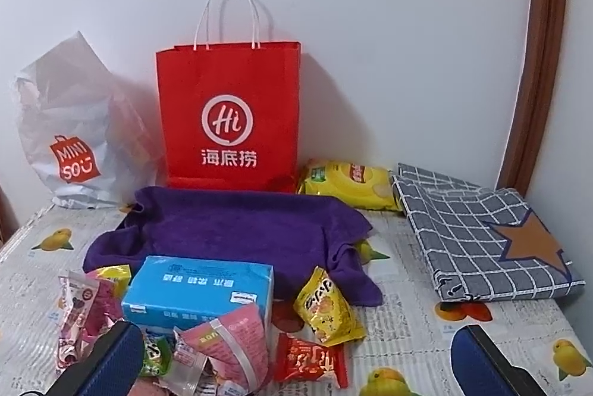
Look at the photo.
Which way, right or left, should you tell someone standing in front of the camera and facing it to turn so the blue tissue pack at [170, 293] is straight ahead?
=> Right
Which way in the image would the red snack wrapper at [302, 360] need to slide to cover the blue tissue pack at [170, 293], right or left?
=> Left
